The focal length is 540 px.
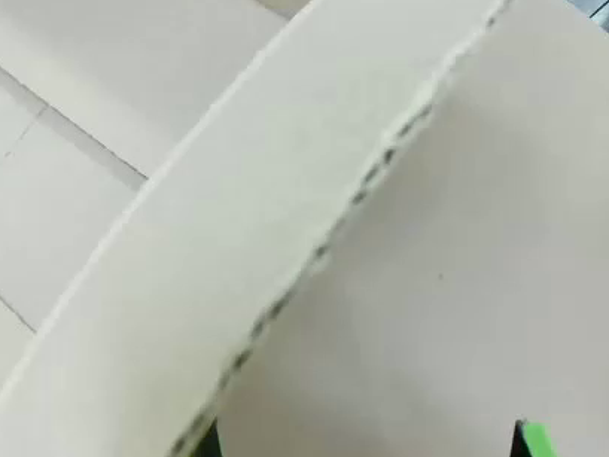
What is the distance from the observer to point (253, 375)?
0.24 m

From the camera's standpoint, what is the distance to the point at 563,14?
314mm

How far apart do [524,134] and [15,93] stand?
30.0 centimetres

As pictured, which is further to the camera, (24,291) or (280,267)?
(24,291)

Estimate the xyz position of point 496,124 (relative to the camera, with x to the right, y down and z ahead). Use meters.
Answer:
(0.108, -0.061, 0.287)

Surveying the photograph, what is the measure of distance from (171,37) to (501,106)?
0.638 feet

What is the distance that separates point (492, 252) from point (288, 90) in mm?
152

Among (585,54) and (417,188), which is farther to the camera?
(585,54)

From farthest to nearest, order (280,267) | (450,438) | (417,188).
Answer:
(417,188) → (450,438) → (280,267)

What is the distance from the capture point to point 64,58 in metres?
0.29

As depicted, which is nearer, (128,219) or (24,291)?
(128,219)

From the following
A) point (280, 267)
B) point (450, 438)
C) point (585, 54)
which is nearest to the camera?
point (280, 267)

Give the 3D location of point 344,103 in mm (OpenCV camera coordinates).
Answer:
(12, -40, 165)

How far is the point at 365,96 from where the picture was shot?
0.539 ft

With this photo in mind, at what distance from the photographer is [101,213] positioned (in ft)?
0.86

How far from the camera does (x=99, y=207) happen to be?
0.26 meters

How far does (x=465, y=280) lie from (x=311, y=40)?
0.485ft

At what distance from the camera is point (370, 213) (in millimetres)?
269

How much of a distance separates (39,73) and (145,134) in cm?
8.6

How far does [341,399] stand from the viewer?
0.799 ft

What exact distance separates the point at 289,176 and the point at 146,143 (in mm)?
142

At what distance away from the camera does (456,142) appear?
283 millimetres

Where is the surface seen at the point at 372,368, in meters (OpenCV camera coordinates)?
(0.033, 0.067, 0.248)
